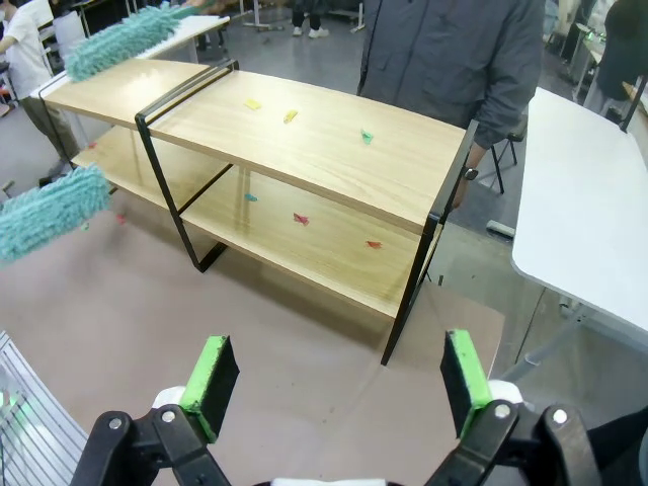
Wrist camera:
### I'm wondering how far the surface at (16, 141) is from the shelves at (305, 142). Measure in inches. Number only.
137.8

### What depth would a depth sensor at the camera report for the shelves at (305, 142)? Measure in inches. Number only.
16.6

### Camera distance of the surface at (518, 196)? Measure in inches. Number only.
81.5

